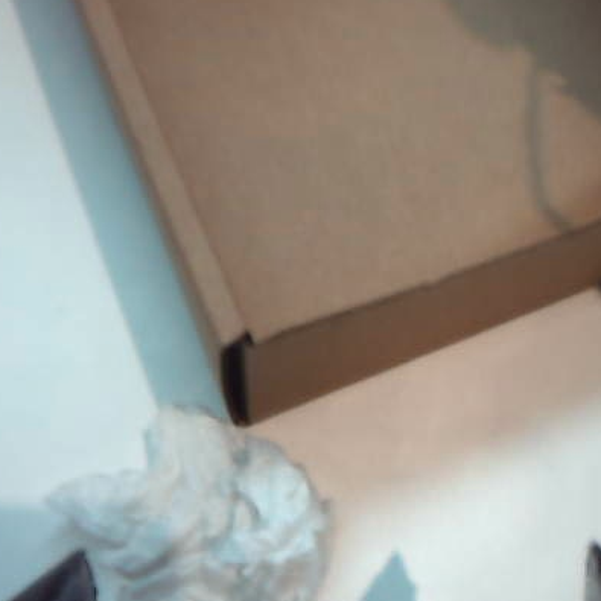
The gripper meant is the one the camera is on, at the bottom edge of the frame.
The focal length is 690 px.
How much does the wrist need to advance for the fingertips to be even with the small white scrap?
Close to 3.4 cm.
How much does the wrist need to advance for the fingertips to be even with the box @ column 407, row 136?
Close to 14.3 cm.
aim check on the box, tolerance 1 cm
No.
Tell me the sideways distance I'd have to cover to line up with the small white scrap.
Just about 3.0 cm left.
